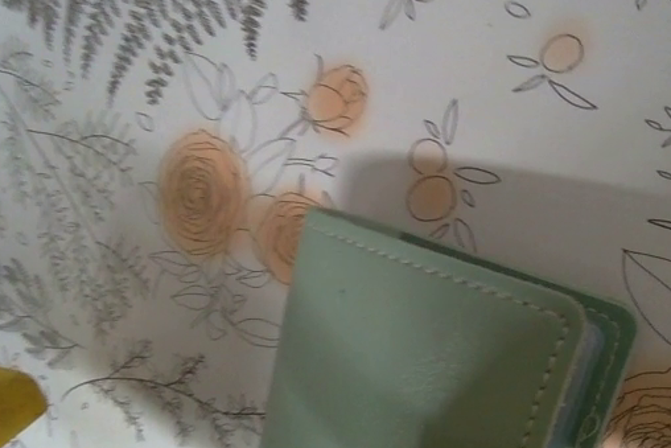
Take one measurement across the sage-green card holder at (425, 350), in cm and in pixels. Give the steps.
Physical size ~ 7.7 cm
Edges: (276, 359), (603, 429)
Size in pixels = sqrt((603 - 276)**2 + (429 - 359)**2) = 334 px
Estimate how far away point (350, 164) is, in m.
0.136
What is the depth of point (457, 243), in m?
0.123
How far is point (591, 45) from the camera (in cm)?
10.6
